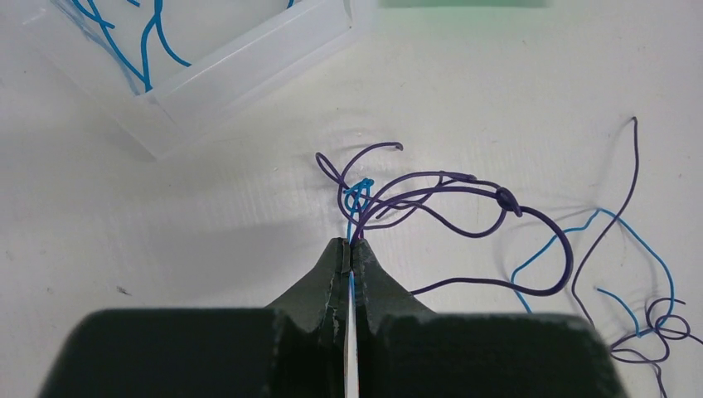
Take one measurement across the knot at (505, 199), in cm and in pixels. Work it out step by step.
True size ≈ 2.4 cm
Opposite edges: (496, 190), (521, 215)
Size in pixels = √((521 − 496)² + (215 − 190)²) = 35 px
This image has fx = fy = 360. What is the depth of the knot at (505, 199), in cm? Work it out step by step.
Depth = focal length × true size / size in pixels = 360 × 2.4 / 35 = 24.7 cm
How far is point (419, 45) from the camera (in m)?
0.211
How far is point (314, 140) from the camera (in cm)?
19.7
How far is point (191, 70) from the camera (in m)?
0.138
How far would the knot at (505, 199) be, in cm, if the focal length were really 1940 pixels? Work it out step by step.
Depth = focal length × true size / size in pixels = 1940 × 2.4 / 35 = 133.0 cm
